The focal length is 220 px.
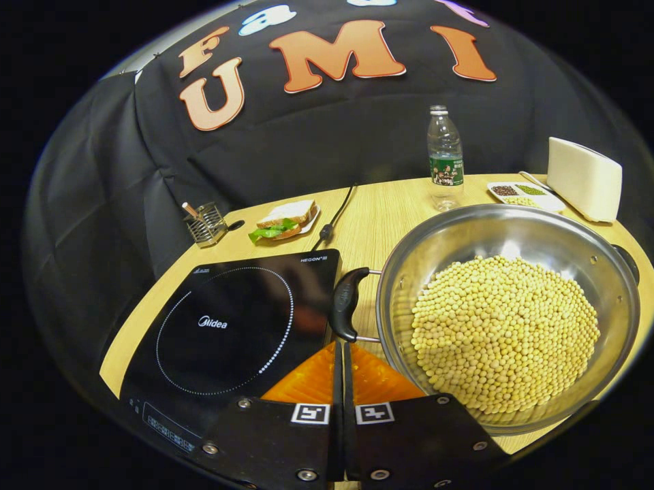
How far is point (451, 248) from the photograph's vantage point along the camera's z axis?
22.8 centimetres

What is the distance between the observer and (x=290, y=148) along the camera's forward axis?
593 millimetres

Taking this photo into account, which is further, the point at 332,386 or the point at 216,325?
the point at 216,325

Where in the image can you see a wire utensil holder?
[206,221]

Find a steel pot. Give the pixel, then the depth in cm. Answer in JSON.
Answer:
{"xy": [475, 231], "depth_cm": 22.2}

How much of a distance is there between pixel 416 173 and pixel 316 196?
0.306 m

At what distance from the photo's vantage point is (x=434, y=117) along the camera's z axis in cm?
26.9

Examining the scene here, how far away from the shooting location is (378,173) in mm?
600

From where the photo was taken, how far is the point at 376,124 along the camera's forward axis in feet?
1.678

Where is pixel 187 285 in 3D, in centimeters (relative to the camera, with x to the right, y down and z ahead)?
(-20.4, 6.5, 26.5)

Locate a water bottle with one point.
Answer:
(445, 160)

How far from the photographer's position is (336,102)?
1.594ft

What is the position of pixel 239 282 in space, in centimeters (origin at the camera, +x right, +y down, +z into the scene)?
(-10.6, 5.1, 24.4)

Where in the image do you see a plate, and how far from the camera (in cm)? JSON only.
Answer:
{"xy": [310, 223], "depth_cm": 41.0}

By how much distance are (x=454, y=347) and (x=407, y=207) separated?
1.069 ft

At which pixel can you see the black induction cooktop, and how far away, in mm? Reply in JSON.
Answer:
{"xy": [229, 327], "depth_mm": 187}

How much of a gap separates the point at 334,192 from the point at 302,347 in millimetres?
492

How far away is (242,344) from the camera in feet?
0.547

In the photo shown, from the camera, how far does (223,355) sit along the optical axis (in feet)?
0.516

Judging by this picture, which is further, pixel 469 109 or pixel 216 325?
pixel 469 109

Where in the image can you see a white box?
(584, 180)

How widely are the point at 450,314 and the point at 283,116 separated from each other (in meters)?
0.667

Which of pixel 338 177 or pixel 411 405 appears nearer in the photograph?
pixel 411 405
